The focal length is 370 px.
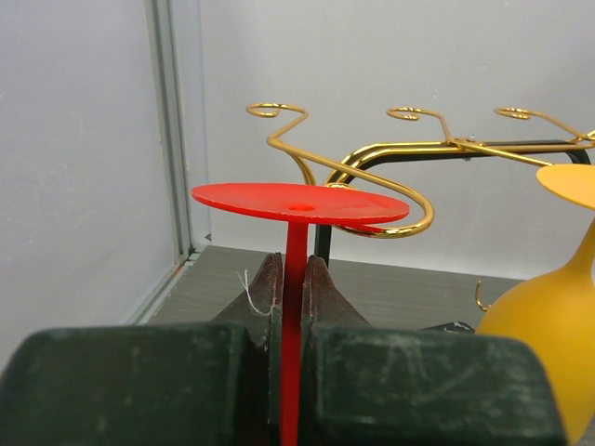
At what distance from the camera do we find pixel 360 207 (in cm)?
12.1

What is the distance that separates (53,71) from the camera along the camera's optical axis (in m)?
0.370

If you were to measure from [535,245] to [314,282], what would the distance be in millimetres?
652

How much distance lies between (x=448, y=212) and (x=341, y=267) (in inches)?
8.09

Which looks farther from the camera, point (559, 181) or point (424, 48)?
point (424, 48)

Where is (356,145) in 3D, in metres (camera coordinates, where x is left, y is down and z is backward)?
(-0.096, -0.130, -0.597)

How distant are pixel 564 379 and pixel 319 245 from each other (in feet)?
0.573

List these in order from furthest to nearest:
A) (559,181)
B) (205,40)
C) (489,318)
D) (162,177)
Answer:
(162,177) → (205,40) → (489,318) → (559,181)

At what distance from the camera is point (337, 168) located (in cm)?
26.4

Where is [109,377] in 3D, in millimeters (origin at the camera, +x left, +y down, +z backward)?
(16, 13, -31)

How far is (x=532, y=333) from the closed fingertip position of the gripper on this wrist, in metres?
0.167

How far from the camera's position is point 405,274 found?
0.627 meters

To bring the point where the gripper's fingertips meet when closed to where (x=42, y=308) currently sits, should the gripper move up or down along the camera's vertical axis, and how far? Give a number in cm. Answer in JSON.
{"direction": "down", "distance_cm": 7.3}

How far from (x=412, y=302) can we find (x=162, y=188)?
1.467ft

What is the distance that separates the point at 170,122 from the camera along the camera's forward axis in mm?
596

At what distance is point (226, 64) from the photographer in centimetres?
57.2

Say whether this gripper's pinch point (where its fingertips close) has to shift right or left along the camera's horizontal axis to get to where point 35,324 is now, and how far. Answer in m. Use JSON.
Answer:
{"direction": "left", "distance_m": 0.272}

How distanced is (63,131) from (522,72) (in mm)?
604

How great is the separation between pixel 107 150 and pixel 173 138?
0.155m

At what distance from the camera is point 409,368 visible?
0.105ft

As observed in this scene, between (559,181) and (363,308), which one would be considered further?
(363,308)

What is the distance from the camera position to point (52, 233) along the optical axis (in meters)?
0.389

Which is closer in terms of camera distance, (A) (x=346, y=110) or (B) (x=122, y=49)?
(B) (x=122, y=49)

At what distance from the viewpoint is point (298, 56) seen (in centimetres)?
55.2

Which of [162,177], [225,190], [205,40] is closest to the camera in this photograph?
[225,190]

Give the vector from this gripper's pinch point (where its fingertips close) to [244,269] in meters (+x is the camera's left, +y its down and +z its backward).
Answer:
(0.088, 0.060, -0.472)

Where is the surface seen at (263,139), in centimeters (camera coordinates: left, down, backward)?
(5.8, -14.3, -61.5)
